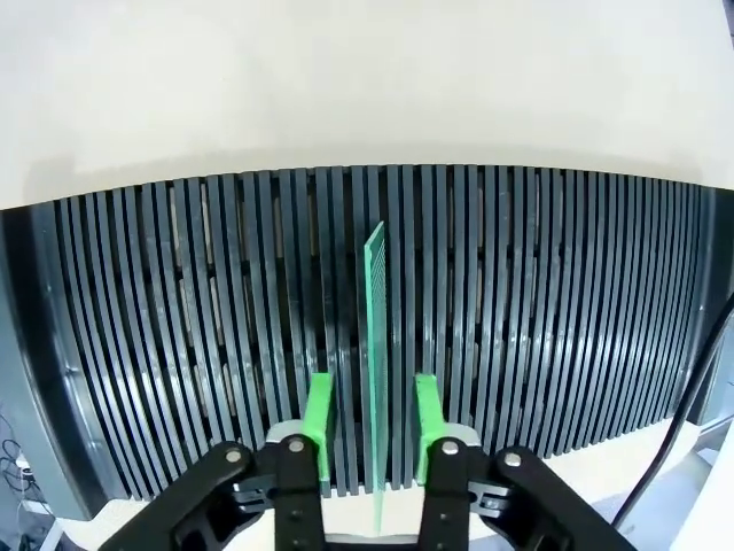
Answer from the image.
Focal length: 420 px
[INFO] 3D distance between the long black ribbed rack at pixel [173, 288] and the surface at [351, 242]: 8.4cm
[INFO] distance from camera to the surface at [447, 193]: 18.6cm
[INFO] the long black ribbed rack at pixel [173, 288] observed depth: 17.3cm
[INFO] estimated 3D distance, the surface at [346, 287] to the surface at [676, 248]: 21.3cm
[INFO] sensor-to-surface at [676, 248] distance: 21.2cm
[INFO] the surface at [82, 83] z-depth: 16.0cm
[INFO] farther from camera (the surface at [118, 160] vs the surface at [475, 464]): the surface at [118, 160]
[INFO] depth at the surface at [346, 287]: 18.6cm
